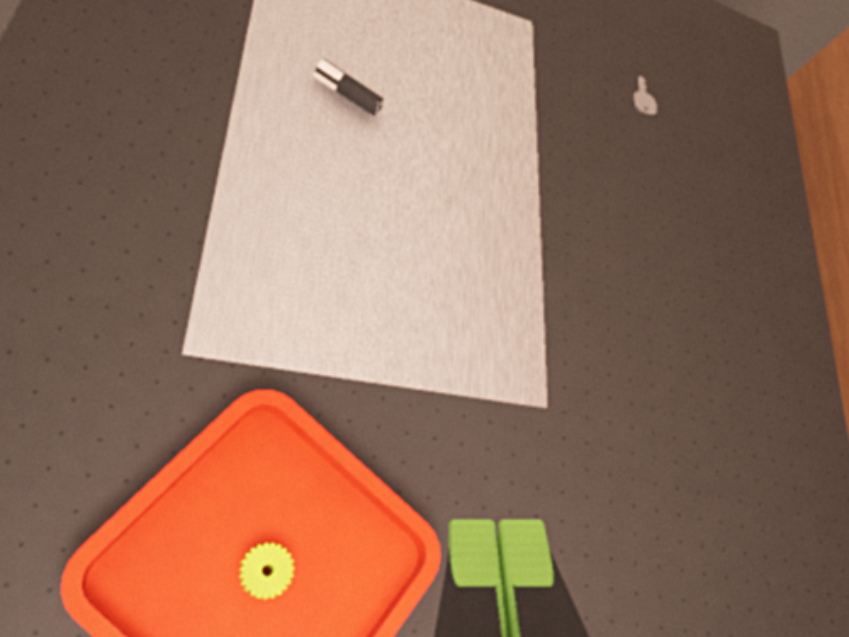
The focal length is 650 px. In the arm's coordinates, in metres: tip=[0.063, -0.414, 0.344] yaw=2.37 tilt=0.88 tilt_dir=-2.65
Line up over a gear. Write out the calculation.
Gear: at (255, 574)
Where the gripper would land if lowered vertically: (283, 584)
Offset right in the image ≈ -0.015 m
Offset up in the image ≈ 0.004 m
Image right, in the arm's axes = (cos(yaw), sin(yaw)) = (cos(2.37), sin(2.37)) = (-0.717, 0.697)
Image up, in the arm's axes = (-sin(yaw), cos(yaw)) = (-0.697, -0.717)
Move = offset right × image right + offset up × image up = -0.015 × (-0.717, 0.697) + 0.004 × (-0.697, -0.717) = (0.008, -0.013) m
New position = tip + move = (0.063, -0.414) + (0.008, -0.013) = (0.071, -0.427) m
Length of the move = √(0.008² + (-0.013)²) = 0.015 m
Lined up before moving (within 0.02 m)? 0.015 < 0.02, so yes
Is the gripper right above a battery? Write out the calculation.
Battery: at (348, 87)
Where the gripper would land if lowered vertically: (283, 584)
Offset right in the image ≈ 0.012 m
Offset up in the image ≈ 0.321 m
Image right, in the arm's axes = (cos(yaw), sin(yaw)) = (cos(2.37), sin(2.37)) = (-0.717, 0.697)
Image up, in the arm's axes = (-sin(yaw), cos(yaw)) = (-0.697, -0.717)
Move = offset right × image right + offset up × image up = 0.012 × (-0.717, 0.697) + 0.321 × (-0.697, -0.717) = (-0.232, -0.222) m
New position = tip + move = (0.063, -0.414) + (-0.232, -0.222) = (-0.169, -0.636) m
Length of the move = √((-0.232)² + (-0.222)²) = 0.321 m
Lined up (within 0.02 m)? 0.321 ≥ 0.02, so no
